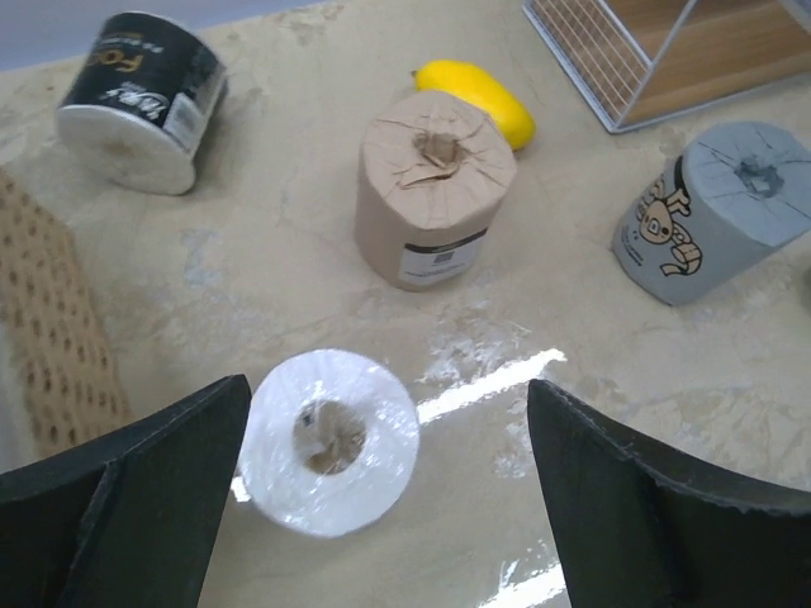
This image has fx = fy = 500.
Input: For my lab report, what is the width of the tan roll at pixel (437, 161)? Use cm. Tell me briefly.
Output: Roughly 9.7cm.
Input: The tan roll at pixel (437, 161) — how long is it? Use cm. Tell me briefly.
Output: Around 14.3cm long.
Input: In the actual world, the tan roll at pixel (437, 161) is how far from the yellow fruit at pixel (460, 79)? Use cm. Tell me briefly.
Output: Close to 15.0cm.
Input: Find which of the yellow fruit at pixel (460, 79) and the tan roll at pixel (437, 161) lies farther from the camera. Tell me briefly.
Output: The yellow fruit.
